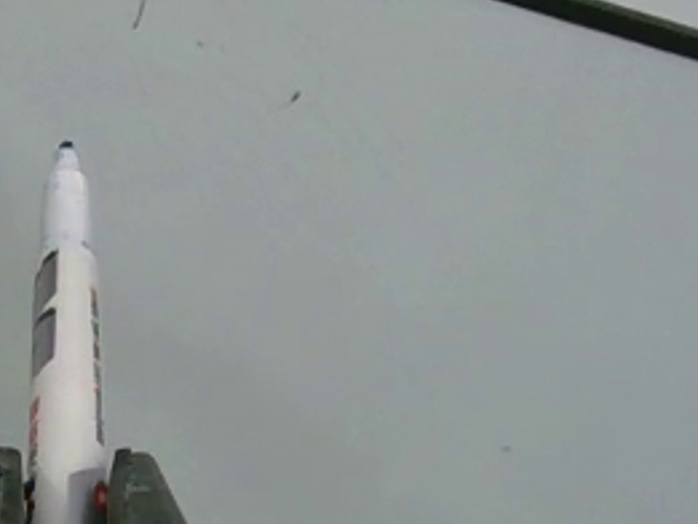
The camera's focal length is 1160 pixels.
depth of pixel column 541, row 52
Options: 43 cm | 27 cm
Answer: 27 cm
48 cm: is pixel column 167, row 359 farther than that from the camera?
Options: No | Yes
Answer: No
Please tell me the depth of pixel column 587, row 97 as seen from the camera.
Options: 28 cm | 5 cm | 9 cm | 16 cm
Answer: 28 cm
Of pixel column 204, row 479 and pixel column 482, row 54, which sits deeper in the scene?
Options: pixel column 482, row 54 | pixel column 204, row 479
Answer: pixel column 204, row 479
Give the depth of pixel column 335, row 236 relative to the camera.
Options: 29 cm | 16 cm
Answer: 29 cm
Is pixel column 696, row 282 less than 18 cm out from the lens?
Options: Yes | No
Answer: No
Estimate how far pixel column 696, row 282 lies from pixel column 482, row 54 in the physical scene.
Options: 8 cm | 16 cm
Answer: 8 cm
